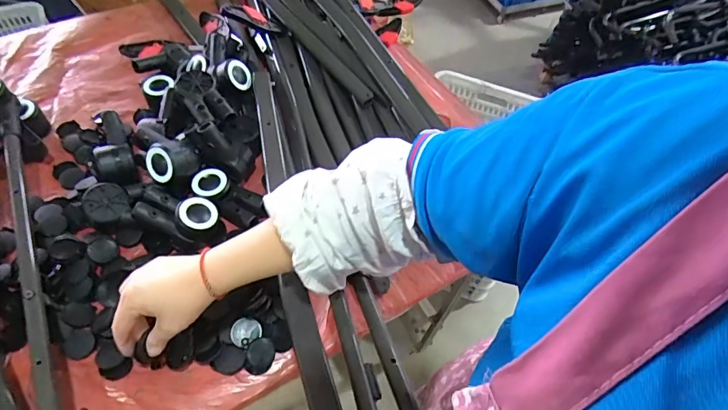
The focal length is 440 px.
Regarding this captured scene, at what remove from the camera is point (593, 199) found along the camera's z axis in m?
0.220

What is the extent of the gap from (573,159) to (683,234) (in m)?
0.064

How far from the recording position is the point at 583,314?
7.87 inches

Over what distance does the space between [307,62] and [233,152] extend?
0.253 m

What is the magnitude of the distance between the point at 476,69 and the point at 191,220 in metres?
2.010

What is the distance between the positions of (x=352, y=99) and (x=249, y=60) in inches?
8.10

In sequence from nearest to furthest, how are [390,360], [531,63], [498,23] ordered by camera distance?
[390,360]
[531,63]
[498,23]

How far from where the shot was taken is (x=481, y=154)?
11.61 inches

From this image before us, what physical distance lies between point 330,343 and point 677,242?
1.476 feet

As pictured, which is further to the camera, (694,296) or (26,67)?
(26,67)

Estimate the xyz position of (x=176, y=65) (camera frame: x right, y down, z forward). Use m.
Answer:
(-0.321, -0.239, 0.765)

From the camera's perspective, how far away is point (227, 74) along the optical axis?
28.28 inches

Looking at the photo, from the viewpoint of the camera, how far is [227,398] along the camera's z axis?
0.506 meters

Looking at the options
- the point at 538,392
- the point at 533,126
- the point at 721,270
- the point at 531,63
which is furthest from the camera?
the point at 531,63

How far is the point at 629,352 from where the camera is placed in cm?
18.7

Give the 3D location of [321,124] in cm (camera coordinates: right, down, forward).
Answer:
(-7.0, -13.3, 73.6)

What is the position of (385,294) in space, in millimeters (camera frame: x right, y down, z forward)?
(28, 119, 590)

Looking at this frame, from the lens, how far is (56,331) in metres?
0.521

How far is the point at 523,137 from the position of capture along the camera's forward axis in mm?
268

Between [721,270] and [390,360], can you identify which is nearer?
[721,270]

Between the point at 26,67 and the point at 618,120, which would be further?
the point at 26,67

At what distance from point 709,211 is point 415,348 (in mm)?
1333

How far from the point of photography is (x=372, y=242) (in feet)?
1.304
